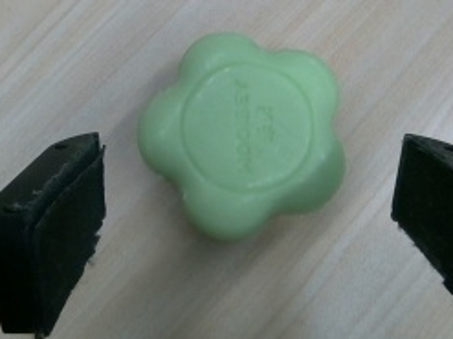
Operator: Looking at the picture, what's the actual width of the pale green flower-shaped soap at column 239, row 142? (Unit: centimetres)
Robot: Roughly 5.8 cm.
